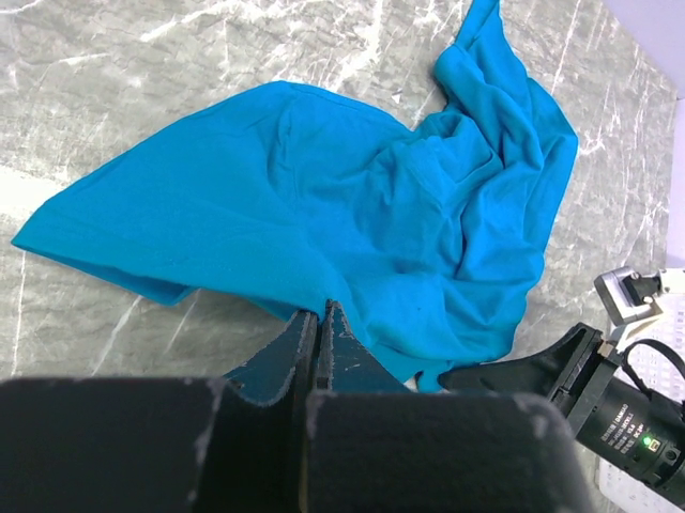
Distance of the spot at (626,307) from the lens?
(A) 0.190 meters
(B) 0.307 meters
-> (B)
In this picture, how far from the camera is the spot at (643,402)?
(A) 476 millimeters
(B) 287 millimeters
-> (B)
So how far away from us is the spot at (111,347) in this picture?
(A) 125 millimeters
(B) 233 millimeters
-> (B)
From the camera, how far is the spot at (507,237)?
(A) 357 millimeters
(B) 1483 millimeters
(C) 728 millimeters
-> (A)
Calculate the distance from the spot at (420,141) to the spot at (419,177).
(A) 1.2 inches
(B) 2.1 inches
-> (A)
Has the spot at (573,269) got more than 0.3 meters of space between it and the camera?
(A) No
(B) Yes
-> (B)
